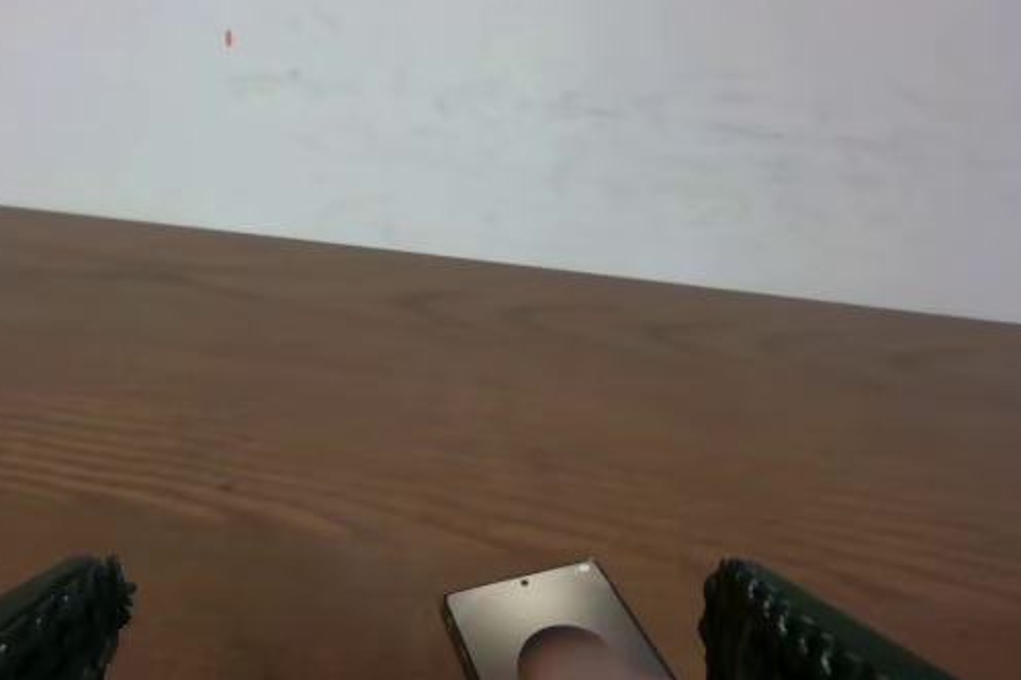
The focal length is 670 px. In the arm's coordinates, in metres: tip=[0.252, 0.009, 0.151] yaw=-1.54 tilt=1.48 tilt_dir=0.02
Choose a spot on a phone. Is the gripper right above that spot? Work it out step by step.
Phone: at (567, 670)
Where the gripper would land: below the image
Gap right in the image ≈ 0.074 m
Gap up in the image ≈ 0.093 m
Image right, in the arm's axes = (cos(yaw), sin(yaw)) = (cos(-1.54), sin(-1.54)) = (0.031, -1.000)
Image up, in the arm's axes = (-sin(yaw), cos(yaw)) = (1.000, 0.031)
Move = gap right * image right + gap up * image up = 0.074 * (0.031, -1.000) + 0.093 * (1.000, 0.031) = (0.095, -0.071) m
Target = tip + move = (0.252, 0.009) + (0.095, -0.071) = (0.347, -0.062) m
Distance to move = sqrt(0.095^2 + (-0.071)^2) = 0.119 m
Lined up (within 0.02 m)? 0.119 >= 0.02, so no
